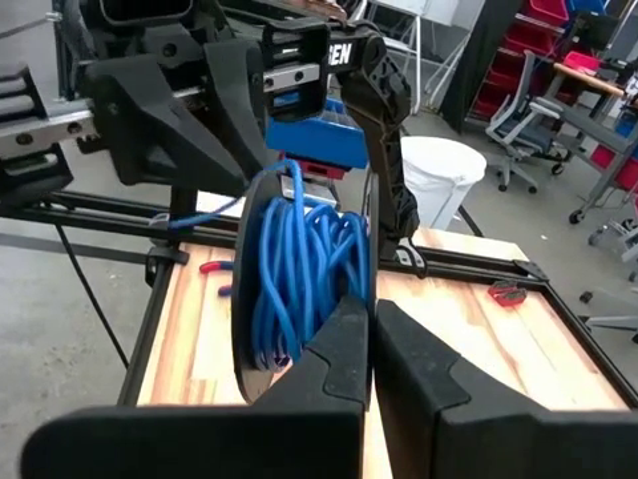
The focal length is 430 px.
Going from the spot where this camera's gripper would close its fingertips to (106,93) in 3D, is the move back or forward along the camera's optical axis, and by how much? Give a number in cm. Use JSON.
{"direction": "forward", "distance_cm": 7.1}

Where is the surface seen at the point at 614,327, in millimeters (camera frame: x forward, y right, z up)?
(2152, 1520, -454)

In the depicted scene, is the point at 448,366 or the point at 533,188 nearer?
the point at 448,366

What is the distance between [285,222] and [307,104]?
171 millimetres

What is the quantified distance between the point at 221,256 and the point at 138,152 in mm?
538

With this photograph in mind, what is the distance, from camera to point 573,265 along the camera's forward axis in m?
2.752

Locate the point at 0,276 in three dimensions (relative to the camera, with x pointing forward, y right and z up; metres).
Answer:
(1.545, -1.136, -0.131)

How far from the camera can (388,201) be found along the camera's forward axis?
713 mm

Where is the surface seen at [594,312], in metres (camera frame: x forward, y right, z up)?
(2.337, 1.535, -0.403)

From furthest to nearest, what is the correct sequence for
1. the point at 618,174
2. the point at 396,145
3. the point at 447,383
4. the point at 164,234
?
the point at 618,174
the point at 164,234
the point at 396,145
the point at 447,383

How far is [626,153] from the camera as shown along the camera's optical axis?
10.092 ft

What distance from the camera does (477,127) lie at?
4.629 metres

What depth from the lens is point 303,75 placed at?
0.259 m

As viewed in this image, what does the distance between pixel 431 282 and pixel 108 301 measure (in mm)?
1248

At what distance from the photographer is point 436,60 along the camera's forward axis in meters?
5.145

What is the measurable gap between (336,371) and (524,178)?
405.0 cm

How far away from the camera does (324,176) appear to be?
227.7 centimetres

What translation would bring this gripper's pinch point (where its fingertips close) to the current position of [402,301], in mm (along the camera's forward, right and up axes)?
(633, 131, -88)

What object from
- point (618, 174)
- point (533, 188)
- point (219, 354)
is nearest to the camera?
point (219, 354)

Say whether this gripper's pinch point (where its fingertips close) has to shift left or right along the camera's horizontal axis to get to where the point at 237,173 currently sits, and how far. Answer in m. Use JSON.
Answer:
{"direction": "left", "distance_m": 0.044}

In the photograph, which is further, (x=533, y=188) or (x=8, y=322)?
(x=533, y=188)

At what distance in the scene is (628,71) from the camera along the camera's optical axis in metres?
3.353

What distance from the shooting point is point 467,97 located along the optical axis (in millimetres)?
4540

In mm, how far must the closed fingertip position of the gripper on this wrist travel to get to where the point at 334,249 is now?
20

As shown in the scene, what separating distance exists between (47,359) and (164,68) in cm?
143.6

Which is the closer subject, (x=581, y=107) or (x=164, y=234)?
(x=164, y=234)

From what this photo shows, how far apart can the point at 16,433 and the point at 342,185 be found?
202.3cm
